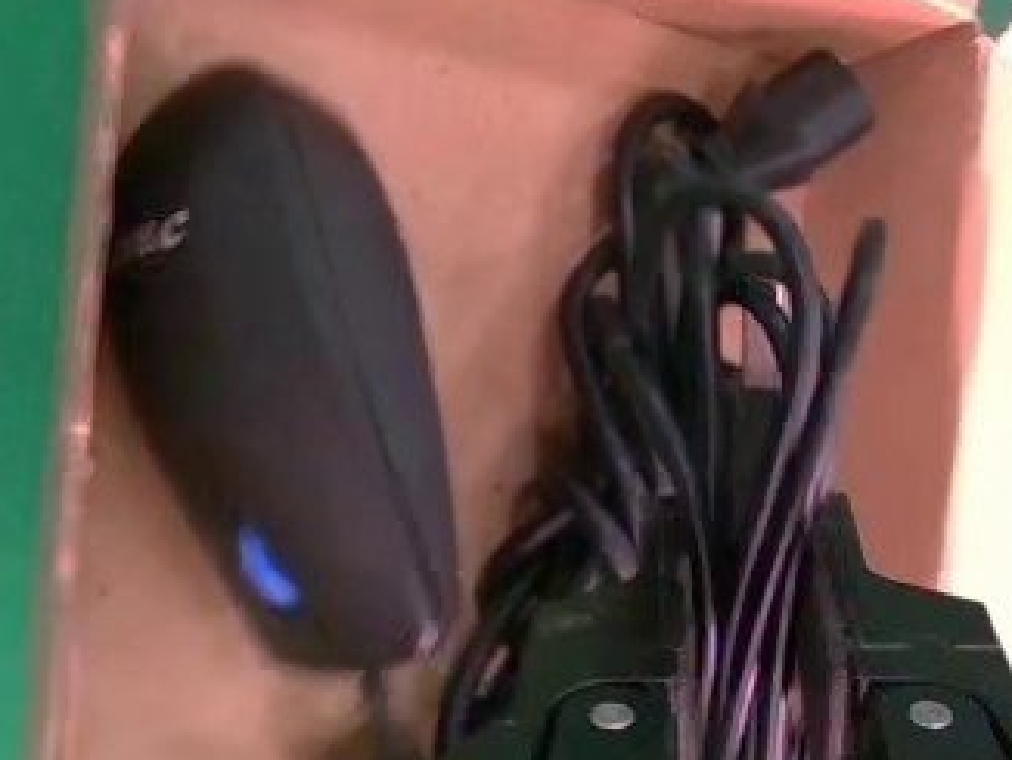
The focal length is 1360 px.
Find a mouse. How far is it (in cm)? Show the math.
Location: (262, 311)
Opposite edges: (205, 71), (343, 669)
Span in the image = √((343 - 205)² + (669 - 71)²) = 614 px
True span ≈ 11.0 cm
Distance = focal length · true span / span in the image = 1360 · 11.0 / 614 = 24.4 cm
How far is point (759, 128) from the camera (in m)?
0.320
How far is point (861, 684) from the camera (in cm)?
11.8
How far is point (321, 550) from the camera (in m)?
0.240
